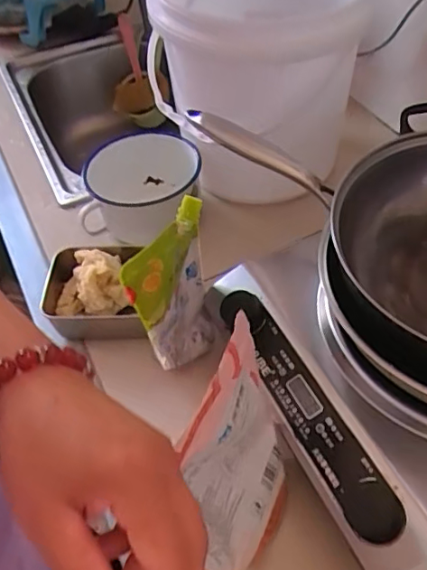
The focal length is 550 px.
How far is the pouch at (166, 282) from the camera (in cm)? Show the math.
Endpoints: (183, 197), (197, 357)
Real size ~ 15.9 cm
Size in the image = sqrt((197 - 183)**2 + (357 - 197)**2) = 161 px
Distance = focal length * real size / size in the image = 550 * 15.9 / 161 = 54.3 cm
